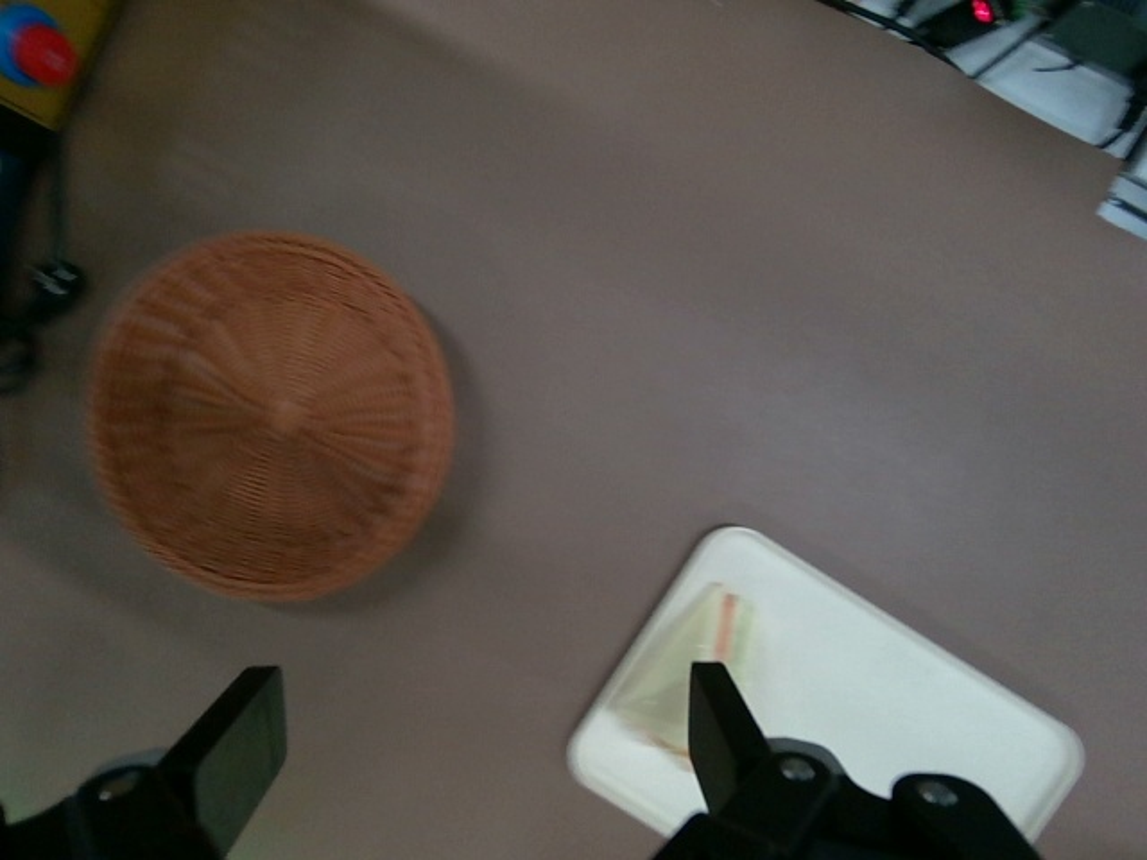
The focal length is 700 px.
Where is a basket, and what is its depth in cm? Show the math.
Location: (273, 416)
Endpoints: (271, 233), (271, 599)
Apparent span = 599 - 233 = 366 px
Physical span ≈ 28.9 cm
Depth = focal length · physical span / apparent span = 700 · 28.9 / 366 = 55.3 cm
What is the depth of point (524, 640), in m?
0.61
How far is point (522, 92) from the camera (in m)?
0.59
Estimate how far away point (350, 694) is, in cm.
61.2
